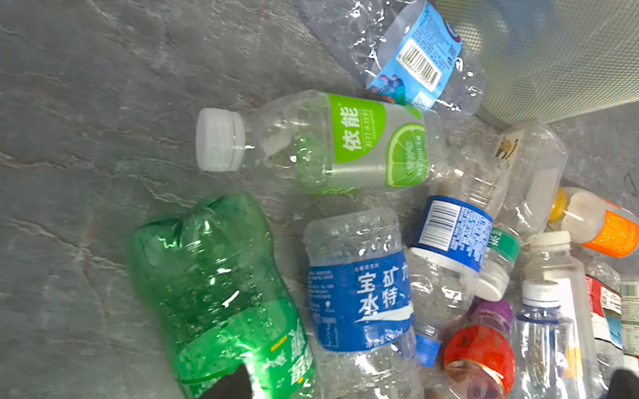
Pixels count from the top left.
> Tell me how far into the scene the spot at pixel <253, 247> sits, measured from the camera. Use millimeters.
206 mm.
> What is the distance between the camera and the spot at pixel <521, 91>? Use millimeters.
311 mm.
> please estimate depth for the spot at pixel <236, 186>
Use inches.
10.5 in.
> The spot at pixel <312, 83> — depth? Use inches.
11.7 in.
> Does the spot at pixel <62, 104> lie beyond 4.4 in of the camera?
Yep.
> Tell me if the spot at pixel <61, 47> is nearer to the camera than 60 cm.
Yep.
